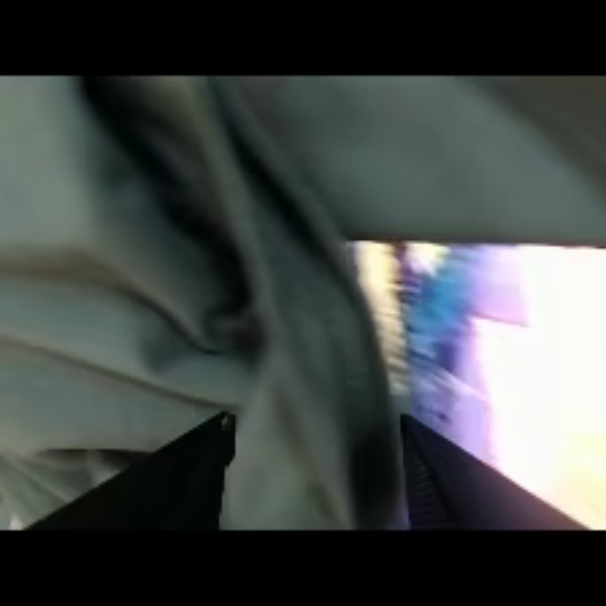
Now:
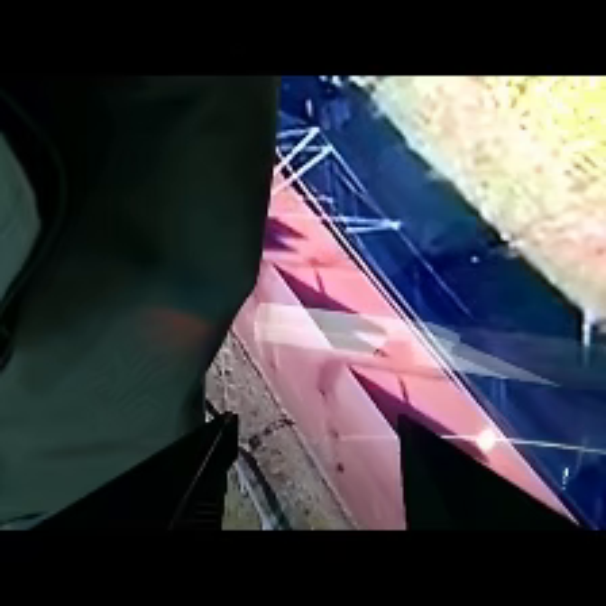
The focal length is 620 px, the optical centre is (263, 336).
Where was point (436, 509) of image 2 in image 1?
on the gripper
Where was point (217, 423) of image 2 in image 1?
on the gripper
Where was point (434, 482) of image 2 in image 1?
on the gripper
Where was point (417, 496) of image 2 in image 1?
on the gripper
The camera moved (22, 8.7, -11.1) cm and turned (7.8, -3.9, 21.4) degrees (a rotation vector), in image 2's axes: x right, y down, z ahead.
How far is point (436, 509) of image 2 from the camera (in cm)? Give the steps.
Same point in image 1: it moves with the camera, so can't triangulate
Depth ~ 12.9 cm
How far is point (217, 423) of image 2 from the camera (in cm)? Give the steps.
Same point in image 1: it moves with the camera, so can't triangulate
Depth ~ 15.6 cm
